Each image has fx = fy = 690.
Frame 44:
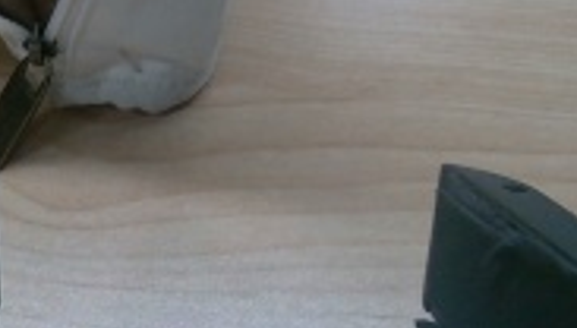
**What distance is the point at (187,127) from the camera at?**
approximately 158 millimeters

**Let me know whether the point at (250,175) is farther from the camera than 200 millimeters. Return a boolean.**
false

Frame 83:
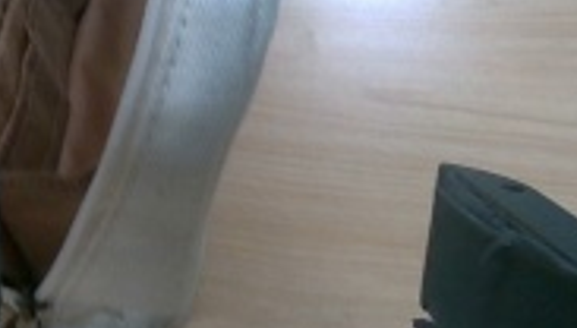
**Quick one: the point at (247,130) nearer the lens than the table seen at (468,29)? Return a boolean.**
true

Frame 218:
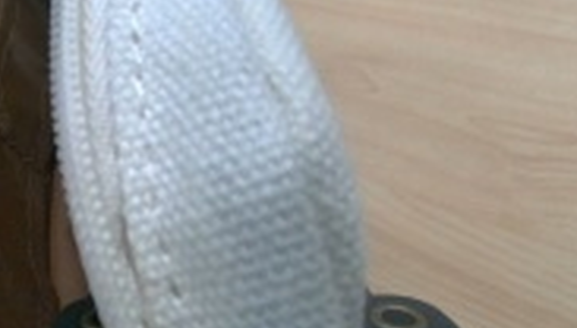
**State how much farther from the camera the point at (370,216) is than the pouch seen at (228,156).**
approximately 168 millimeters

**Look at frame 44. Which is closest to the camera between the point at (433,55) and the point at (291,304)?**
the point at (291,304)

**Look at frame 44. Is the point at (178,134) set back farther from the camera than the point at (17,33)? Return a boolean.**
true

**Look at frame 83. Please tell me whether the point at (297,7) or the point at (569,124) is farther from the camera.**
the point at (297,7)

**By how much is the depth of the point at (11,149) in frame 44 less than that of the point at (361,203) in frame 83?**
63 millimeters

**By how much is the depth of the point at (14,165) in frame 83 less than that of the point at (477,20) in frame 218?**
151 millimeters

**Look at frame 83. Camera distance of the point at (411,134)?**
approximately 229 millimeters

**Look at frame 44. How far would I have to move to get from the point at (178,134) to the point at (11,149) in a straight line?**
approximately 38 millimeters

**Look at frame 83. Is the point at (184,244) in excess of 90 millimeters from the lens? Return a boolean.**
true

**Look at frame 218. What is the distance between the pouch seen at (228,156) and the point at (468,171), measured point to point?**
approximately 192 millimeters

